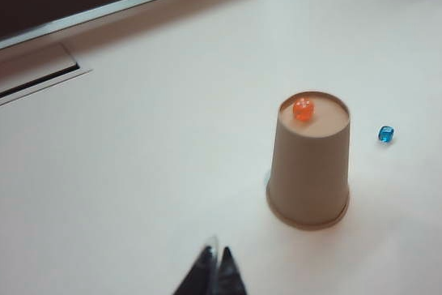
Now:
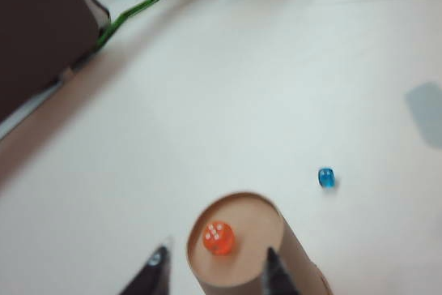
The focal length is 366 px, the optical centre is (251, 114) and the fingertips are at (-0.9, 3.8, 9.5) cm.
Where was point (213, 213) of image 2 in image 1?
[304, 97]
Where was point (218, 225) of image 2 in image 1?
[307, 101]
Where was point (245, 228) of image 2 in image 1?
[321, 114]
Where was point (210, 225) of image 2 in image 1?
[302, 99]
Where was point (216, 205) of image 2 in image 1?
[308, 94]
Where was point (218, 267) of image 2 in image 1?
[295, 125]
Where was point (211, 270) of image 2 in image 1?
[290, 124]
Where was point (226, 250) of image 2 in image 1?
[304, 118]
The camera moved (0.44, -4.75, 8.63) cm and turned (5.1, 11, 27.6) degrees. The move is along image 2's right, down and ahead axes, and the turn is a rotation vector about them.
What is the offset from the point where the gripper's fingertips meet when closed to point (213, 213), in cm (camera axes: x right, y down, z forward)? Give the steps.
In image 1: (304, 97)
Lens distortion: small
With the camera's turn undone = (304, 97) rotated by (-5.1, -11, -27.6) degrees = (230, 123)
Parallax in y = 123 - 213 = -90 px
Pixels from centre = 123 - 114 = 9 px
Depth = (focal length · move down - pixels from centre · move ahead) / parallax = (366 · (-4.75) - 9 · 8.63) / (-90) = (-1738.5 - 77.67) / (-90) = -1816.17 / (-90) = 20.2 cm
Right of the camera = (x - centre x) · depth / focal length = (213 - 251) · 20.2 / 366 = -2.1 cm
Down from the camera = (y - centre y) · depth / focal length = (213 - 114) · 20.2 / 366 = 5.5 cm
From the fingertips = (right, down, depth) - fingertips = (-2.1, 5.5, 20.2) - (-0.9, 3.8, 9.5) = (-1.2, 1.7, 10.7) cm
Between the fingers? no
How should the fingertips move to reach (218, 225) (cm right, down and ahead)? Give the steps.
In image 1: (307, 101)
Lens distortion: small
With the camera's turn undone = (307, 101) rotated by (-5.1, -11, -27.6) degrees = (234, 125)
Parallax in y = 125 - 225 = -100 px
Pixels from centre = 125 - 114 = 11 px
Depth = (focal length · move down - pixels from centre · move ahead) / parallax = (366 · (-4.75) - 11 · 8.63) / (-100) = (-1738.5 - 94.93) / (-100) = -1833.43 / (-100) = 18.3 cm
Right of the camera = (x - centre x) · depth / focal length = (218 - 251) · 18.3 / 366 = -1.6 cm
Down from the camera = (y - centre y) · depth / focal length = (225 - 114) · 18.3 / 366 = 5.6 cm
From the fingertips = (right, down, depth) - fingertips = (-1.6, 5.6, 18.3) - (-0.9, 3.8, 9.5) = (-0.7, 1.8, 8.8) cm
Between the fingers? no
